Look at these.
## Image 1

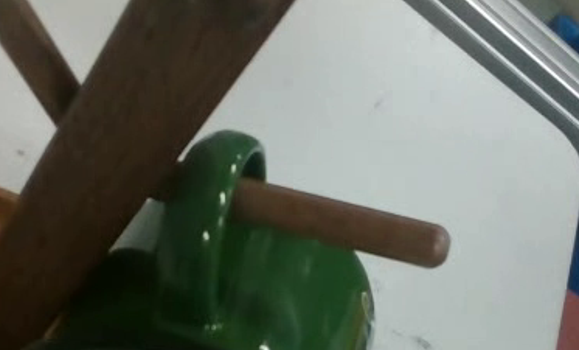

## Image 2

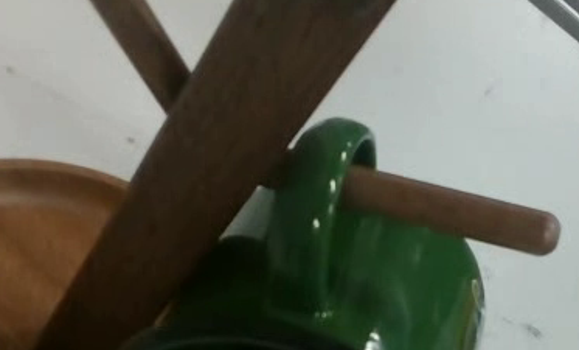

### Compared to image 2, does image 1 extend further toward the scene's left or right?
Right.

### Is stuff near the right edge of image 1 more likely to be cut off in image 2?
Yes.

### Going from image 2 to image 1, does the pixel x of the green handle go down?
Yes.

